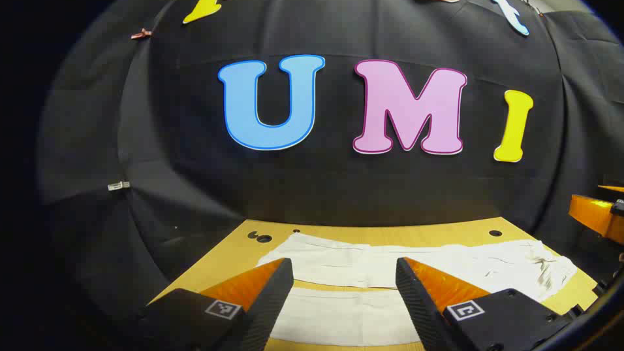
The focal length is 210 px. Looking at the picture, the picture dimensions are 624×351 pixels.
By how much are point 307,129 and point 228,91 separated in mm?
289

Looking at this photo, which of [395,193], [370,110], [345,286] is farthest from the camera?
[395,193]

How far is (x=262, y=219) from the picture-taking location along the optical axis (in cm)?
76.7

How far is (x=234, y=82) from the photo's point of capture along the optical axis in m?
0.55

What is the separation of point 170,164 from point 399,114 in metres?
0.83

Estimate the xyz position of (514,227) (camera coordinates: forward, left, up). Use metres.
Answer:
(0.512, -0.793, -0.261)

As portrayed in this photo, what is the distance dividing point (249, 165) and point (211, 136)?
0.17 m

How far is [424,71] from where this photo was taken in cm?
45.2

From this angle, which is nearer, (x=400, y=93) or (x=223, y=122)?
(x=400, y=93)

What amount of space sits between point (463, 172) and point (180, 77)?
1058 millimetres

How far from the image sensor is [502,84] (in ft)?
1.30

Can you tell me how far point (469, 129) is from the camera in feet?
1.60

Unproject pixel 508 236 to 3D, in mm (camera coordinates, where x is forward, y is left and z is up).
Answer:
(472, -691, -273)

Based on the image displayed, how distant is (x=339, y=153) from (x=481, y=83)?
20.52 inches

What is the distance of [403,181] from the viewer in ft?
1.93

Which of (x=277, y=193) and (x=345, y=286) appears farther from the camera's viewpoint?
(x=277, y=193)

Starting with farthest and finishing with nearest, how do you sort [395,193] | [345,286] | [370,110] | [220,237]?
[220,237] → [395,193] → [370,110] → [345,286]

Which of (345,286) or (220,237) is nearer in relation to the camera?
(345,286)

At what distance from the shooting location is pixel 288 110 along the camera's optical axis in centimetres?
55.5

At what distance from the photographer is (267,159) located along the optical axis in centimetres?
62.9

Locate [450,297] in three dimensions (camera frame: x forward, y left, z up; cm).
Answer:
(7.4, -6.9, -7.6)

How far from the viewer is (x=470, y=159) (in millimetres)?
526

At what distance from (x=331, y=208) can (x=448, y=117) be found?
484 millimetres
